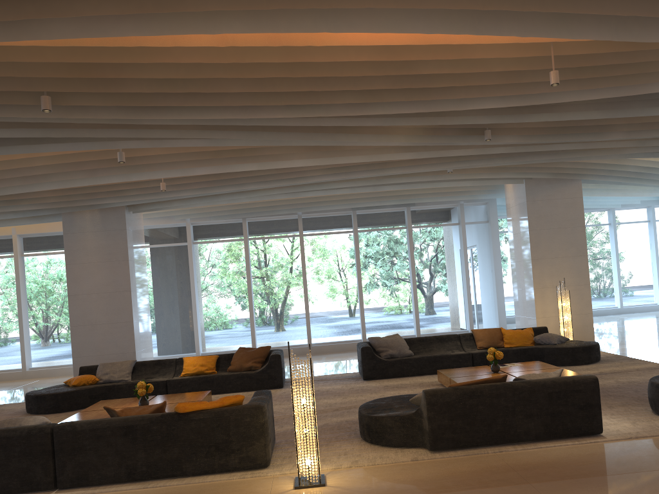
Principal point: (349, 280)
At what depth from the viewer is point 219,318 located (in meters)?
14.3

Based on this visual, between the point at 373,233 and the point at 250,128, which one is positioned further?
the point at 373,233

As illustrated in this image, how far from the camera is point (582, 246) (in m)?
12.2

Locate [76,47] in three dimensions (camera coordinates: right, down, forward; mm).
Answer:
(-2472, -2107, 5179)

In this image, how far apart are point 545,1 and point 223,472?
4.76 meters

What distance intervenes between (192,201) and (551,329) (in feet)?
25.9

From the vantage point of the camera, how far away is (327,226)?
1453cm

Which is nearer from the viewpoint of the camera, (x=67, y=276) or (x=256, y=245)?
(x=67, y=276)

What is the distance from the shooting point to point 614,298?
1903 cm

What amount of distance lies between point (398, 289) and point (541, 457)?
9.77 metres

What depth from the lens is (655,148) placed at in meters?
9.80

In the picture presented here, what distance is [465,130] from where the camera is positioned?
7.95 m

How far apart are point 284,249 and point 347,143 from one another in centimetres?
705

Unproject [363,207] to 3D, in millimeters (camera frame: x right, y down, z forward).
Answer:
(352, -1822, 14333)

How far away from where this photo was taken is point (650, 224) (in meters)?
19.1

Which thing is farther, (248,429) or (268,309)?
(268,309)

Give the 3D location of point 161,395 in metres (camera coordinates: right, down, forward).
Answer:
(-2.76, 1.70, 8.42)

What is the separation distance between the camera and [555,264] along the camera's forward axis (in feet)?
40.0

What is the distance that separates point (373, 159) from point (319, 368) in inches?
186

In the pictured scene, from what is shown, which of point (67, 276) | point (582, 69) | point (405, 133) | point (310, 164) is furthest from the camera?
point (67, 276)

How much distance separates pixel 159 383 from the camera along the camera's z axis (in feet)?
30.5

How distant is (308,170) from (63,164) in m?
3.83

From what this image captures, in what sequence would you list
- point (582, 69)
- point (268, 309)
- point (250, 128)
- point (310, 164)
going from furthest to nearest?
point (268, 309) > point (310, 164) > point (250, 128) > point (582, 69)
